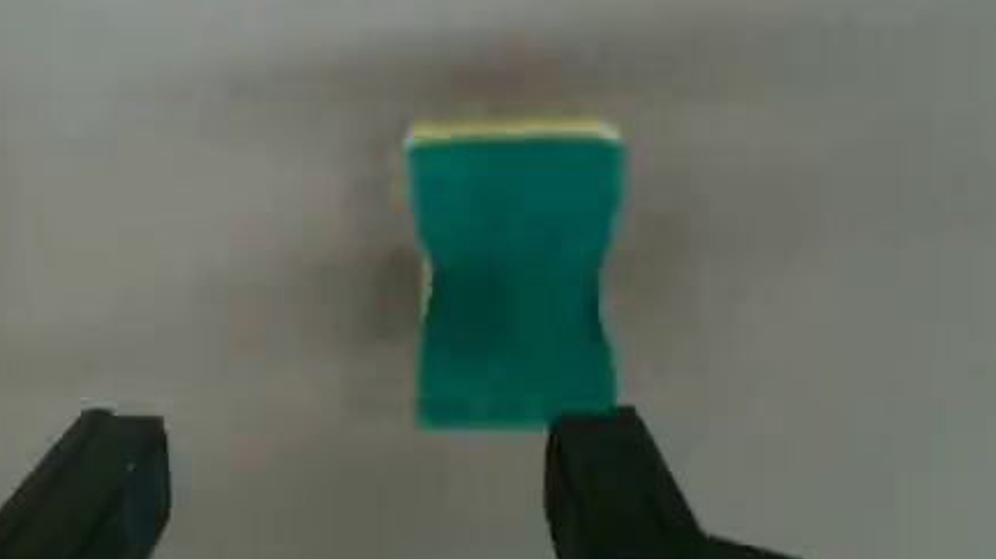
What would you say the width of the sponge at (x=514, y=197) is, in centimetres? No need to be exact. 6 cm.
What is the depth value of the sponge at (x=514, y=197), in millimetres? 296 mm.
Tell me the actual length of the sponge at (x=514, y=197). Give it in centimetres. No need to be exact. 10 cm.
